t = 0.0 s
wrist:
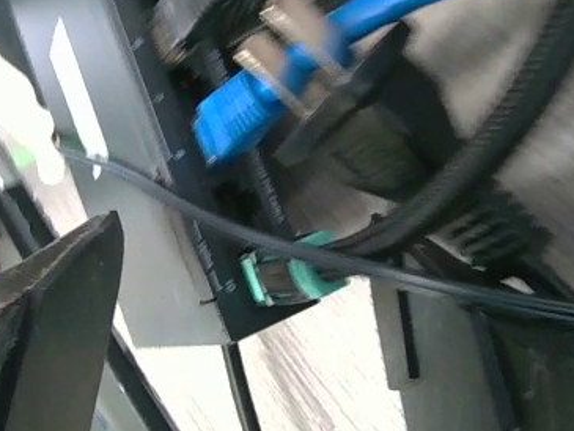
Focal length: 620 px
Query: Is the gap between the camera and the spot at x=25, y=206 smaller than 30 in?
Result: yes
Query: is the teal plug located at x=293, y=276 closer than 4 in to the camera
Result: no
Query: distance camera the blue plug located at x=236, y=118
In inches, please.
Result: 5
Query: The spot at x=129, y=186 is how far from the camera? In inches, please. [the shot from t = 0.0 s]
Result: 7
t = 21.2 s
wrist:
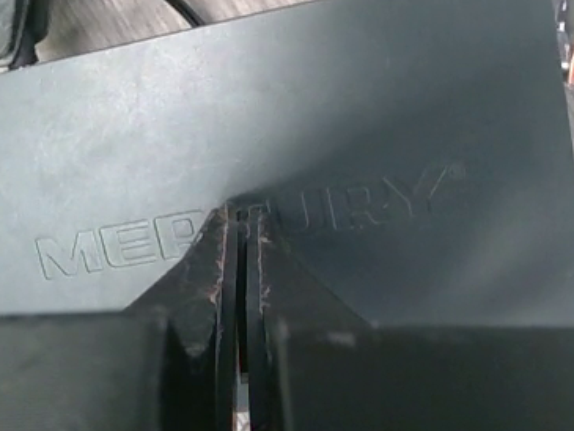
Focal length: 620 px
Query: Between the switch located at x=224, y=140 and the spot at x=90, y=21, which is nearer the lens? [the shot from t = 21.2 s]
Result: switch located at x=224, y=140
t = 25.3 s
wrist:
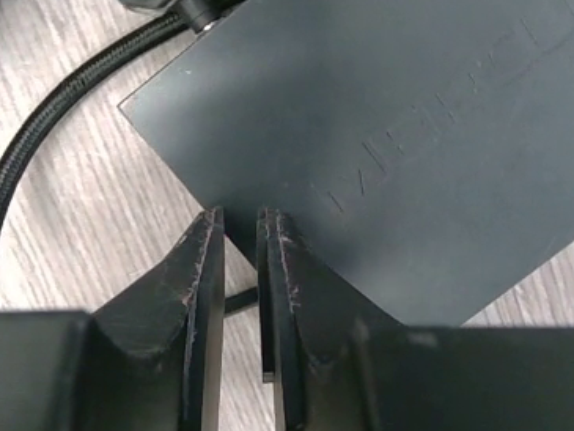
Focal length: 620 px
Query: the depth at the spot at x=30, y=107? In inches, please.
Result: 6
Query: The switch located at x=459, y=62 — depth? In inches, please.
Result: 5
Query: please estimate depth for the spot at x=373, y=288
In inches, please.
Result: 6
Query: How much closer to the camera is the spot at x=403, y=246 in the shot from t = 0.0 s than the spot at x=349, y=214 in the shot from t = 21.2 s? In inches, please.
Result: 1
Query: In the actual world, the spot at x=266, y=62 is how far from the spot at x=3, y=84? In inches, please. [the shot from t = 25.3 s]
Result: 3
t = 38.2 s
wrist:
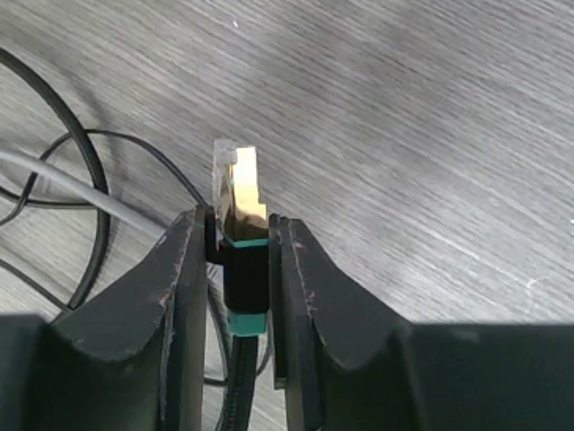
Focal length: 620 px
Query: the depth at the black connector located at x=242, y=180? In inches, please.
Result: 5
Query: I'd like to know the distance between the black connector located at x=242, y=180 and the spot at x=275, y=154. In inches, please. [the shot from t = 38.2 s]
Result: 5
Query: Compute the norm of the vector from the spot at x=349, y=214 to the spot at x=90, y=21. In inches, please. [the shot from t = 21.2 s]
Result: 4
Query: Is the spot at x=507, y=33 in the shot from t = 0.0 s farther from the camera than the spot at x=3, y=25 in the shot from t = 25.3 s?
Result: no
